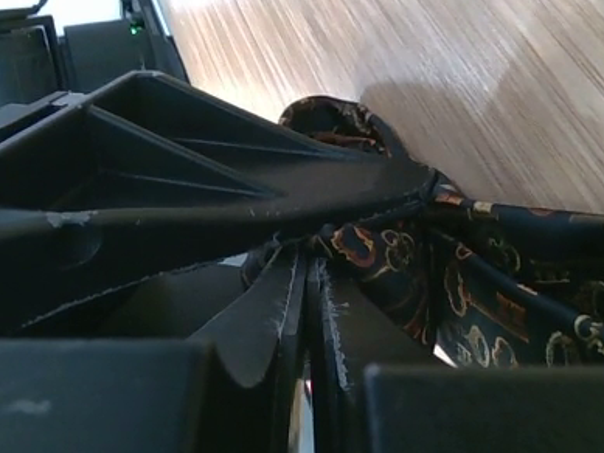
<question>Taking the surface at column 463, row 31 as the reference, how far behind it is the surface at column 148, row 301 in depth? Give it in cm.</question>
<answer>4.1 cm.</answer>
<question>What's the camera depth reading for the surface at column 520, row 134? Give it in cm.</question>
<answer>11.4 cm.</answer>
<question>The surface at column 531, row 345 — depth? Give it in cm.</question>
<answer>10.8 cm.</answer>
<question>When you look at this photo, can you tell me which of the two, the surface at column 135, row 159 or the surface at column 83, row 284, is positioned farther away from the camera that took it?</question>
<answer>The surface at column 135, row 159.</answer>
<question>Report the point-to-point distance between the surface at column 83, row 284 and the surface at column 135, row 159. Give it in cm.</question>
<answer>3.8 cm.</answer>
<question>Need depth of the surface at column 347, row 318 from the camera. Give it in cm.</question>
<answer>9.5 cm.</answer>
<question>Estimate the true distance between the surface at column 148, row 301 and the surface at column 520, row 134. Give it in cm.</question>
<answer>10.3 cm.</answer>
